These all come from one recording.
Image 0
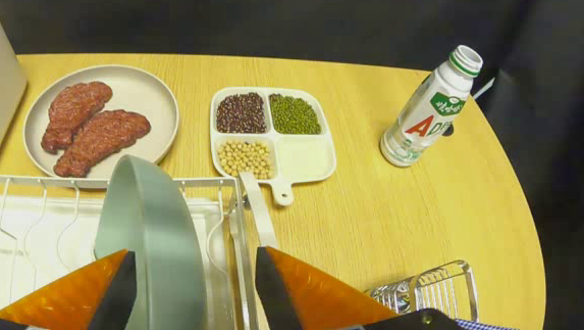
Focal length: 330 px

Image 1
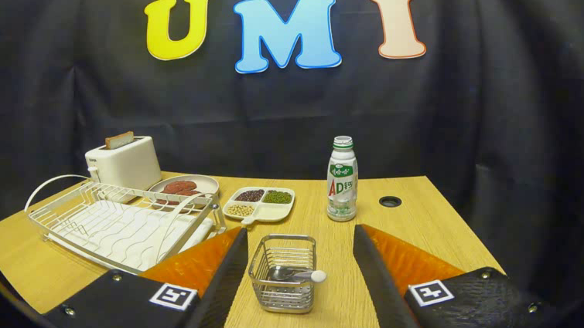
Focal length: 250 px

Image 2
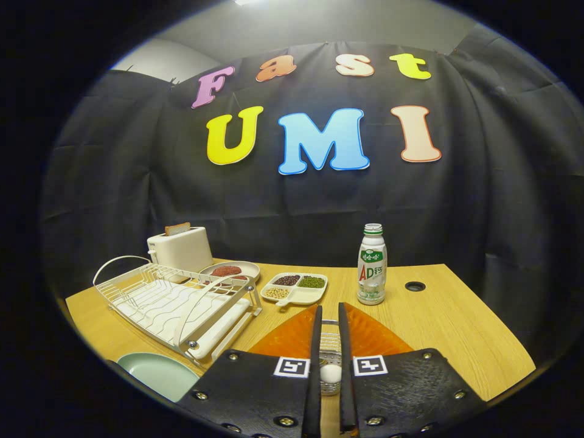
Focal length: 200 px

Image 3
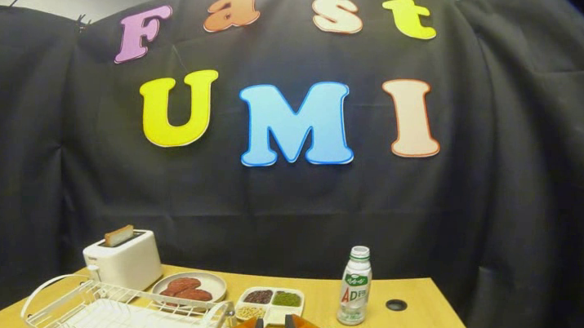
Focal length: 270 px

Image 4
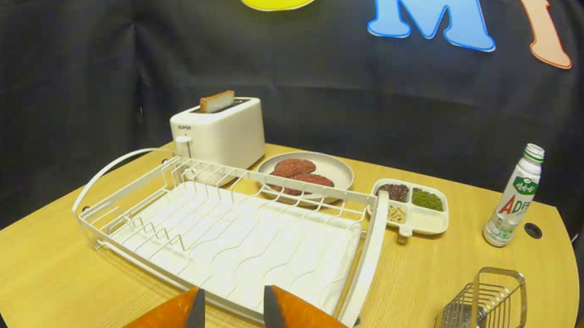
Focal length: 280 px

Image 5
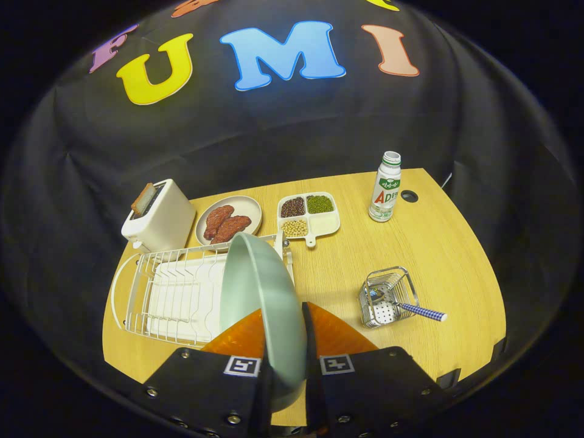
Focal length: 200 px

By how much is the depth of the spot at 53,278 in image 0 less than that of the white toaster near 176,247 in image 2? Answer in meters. 0.294 meters
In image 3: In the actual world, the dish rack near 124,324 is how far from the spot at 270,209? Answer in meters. approximately 0.576 meters
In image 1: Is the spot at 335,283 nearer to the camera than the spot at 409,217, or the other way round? the spot at 335,283
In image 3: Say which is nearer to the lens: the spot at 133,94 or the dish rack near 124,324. the dish rack near 124,324
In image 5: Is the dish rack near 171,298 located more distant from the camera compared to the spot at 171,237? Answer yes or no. no
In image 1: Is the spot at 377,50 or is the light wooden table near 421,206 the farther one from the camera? the spot at 377,50
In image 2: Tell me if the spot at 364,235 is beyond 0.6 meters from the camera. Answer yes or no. no
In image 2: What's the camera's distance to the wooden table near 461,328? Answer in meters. approximately 0.197 meters
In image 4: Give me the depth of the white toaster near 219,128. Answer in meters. approximately 0.497 meters
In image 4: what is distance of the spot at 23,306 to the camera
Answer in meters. approximately 0.189 meters
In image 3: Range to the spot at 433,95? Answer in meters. approximately 0.790 meters
